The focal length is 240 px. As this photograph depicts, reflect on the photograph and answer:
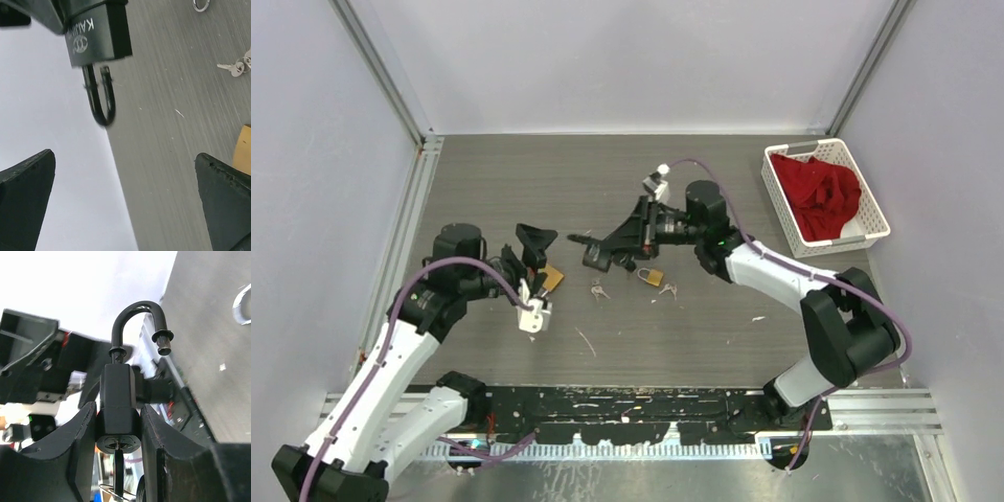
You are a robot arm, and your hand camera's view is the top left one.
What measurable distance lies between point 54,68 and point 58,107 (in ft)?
0.397

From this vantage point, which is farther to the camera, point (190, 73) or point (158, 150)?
point (158, 150)

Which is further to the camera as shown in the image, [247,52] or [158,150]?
[158,150]

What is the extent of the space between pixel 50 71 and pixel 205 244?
59.3 centimetres

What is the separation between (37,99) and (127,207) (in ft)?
1.330

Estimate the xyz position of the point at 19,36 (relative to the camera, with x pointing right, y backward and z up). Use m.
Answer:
(-0.303, -0.675, 0.256)

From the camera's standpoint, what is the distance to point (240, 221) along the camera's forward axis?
8.9 cm

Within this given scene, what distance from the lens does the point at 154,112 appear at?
0.490 metres

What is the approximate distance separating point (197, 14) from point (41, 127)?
1.591ft

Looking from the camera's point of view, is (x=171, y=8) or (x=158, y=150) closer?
(x=171, y=8)

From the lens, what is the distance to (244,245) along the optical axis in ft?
0.281

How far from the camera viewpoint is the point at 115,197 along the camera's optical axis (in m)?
0.707

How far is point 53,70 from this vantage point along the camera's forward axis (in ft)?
2.293

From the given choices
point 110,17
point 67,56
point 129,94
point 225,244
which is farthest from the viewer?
point 67,56

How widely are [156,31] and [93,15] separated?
12.65 inches

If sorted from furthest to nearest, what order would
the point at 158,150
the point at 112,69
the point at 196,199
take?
the point at 112,69 > the point at 158,150 > the point at 196,199

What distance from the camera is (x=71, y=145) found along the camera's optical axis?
2.222 feet

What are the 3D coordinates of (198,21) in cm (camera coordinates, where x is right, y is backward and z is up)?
(10.9, -35.1, 15.5)

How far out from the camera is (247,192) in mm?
83

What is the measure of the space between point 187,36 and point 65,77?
439mm

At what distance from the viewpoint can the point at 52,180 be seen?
0.477ft

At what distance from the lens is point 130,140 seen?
599mm

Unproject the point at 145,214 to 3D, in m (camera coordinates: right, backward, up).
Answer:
(0.052, -0.606, -0.232)
